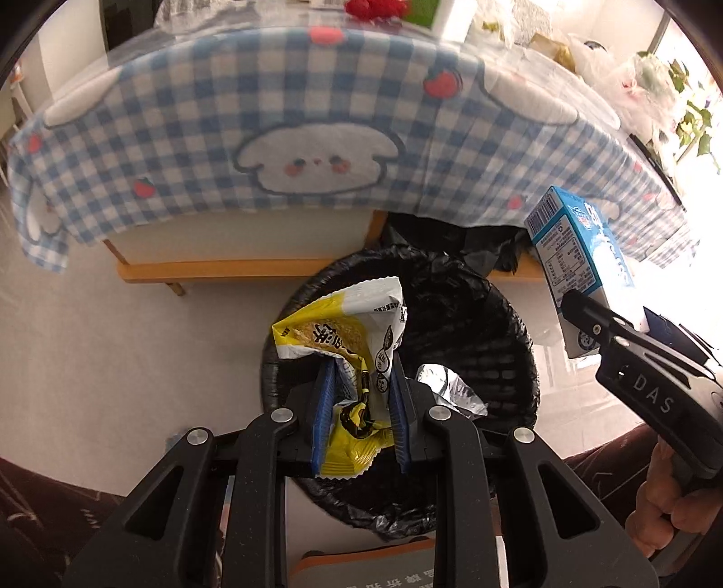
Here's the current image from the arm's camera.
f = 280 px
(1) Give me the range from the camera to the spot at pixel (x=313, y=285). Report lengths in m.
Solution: 0.254 metres
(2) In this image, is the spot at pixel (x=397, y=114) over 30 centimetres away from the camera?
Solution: no
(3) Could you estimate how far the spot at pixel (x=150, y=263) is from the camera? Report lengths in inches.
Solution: 12.9 inches
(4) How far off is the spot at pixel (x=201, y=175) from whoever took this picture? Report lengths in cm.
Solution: 18.1 centimetres
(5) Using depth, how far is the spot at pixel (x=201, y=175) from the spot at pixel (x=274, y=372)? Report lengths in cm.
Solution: 17.2 centimetres
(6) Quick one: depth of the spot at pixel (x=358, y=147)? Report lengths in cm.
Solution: 18.2 centimetres
